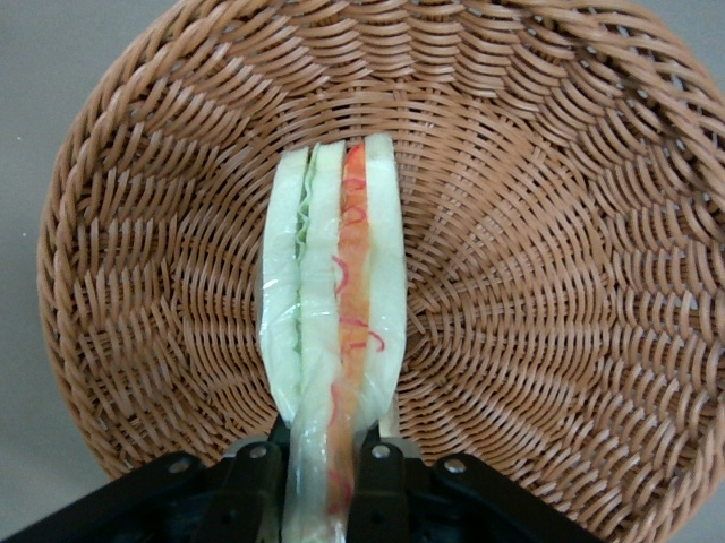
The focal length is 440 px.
can in frame	No.
estimated 3D distance, the spot at x=637, y=192 to the spot at x=252, y=517	7.0 in.
the spot at x=246, y=301 distance from lens	8.7 in.
point-to-point distance the sandwich at x=331, y=328–the spot at x=431, y=276	3.4 in.
